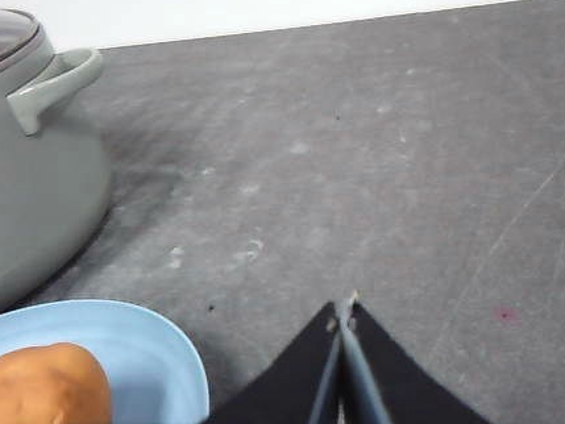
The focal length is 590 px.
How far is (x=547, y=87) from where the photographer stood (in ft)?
1.54

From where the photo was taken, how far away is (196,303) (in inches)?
13.56

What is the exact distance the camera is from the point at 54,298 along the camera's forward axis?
1.237 feet

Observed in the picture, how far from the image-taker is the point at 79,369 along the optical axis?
0.25 m

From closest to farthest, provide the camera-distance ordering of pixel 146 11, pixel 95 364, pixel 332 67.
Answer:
pixel 95 364
pixel 332 67
pixel 146 11

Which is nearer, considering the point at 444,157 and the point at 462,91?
the point at 444,157

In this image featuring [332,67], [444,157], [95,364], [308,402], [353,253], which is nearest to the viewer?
[308,402]

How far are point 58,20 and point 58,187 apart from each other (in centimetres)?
58.1

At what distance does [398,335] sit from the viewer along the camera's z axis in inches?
11.32

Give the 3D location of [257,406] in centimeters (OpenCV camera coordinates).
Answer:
(-0.3, 2.8, 8.6)

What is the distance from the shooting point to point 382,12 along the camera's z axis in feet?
2.40

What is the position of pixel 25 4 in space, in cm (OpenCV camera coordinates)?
(-35.1, -28.6, 85.7)

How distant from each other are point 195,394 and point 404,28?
0.53m

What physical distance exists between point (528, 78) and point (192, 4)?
0.47m

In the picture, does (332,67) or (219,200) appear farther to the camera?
(332,67)

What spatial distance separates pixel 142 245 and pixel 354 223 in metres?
0.14

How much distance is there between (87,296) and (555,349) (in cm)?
26.4

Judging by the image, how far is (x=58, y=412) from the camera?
229 mm

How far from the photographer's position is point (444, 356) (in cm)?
27.0

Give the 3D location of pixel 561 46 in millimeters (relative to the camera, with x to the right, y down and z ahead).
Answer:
(261, -155, 533)

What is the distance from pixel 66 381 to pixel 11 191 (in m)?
0.14

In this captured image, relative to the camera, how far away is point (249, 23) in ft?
2.58

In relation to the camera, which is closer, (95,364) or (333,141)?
(95,364)
